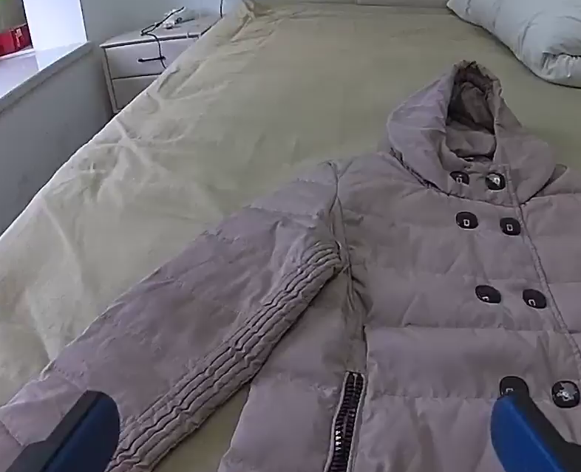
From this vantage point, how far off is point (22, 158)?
About 53.5 in from the camera.
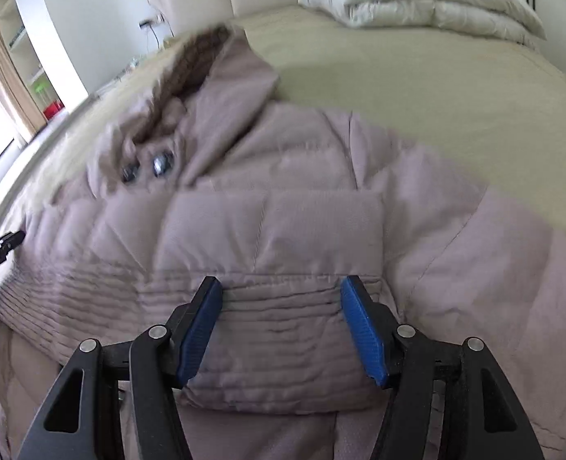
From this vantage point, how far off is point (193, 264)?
About 5.2 in from the camera.
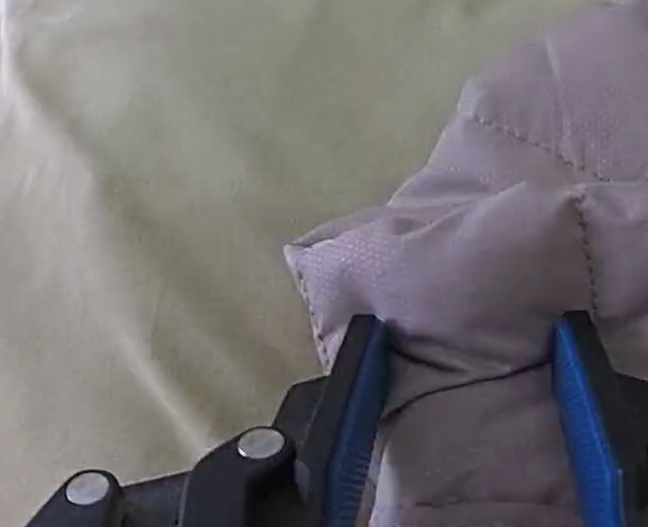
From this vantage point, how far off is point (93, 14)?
About 10.2 in from the camera.
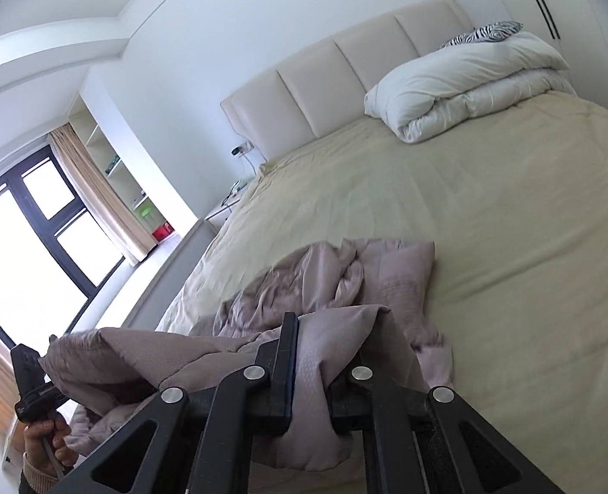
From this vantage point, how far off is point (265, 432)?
About 2.7 in from the camera.
